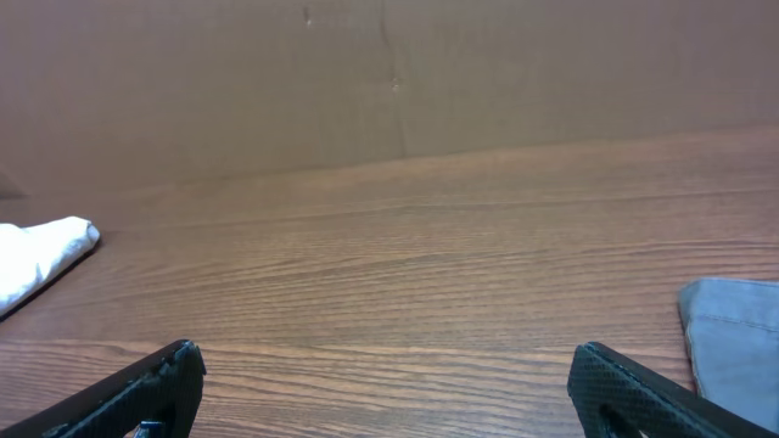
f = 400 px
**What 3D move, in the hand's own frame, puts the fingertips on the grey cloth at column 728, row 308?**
22.9 cm to the right; 9.3 cm down; 14.3 cm forward

